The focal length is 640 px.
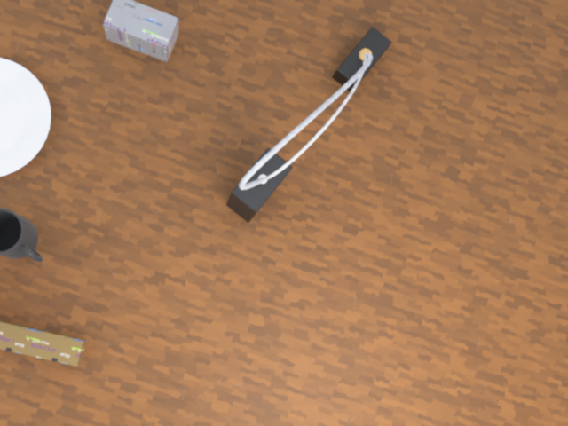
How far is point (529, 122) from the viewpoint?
4.396ft

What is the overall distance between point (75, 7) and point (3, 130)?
0.919 feet

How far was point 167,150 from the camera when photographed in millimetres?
1214

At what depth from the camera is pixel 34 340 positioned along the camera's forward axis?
1.090 m

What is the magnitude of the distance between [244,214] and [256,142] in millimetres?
162

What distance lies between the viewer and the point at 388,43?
4.153 ft

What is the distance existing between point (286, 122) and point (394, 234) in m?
0.306

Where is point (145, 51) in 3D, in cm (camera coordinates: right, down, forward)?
(-26.8, -31.2, 122.1)

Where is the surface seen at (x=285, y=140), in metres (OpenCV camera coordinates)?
(0.002, -0.111, 0.976)

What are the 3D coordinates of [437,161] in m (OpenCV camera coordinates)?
(0.307, -0.103, 1.296)

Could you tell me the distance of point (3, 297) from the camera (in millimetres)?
1128

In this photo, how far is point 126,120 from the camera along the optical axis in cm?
121.0

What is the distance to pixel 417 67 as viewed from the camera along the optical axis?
4.330 feet

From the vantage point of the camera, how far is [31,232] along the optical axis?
43.39 inches

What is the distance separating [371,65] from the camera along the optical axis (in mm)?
1254
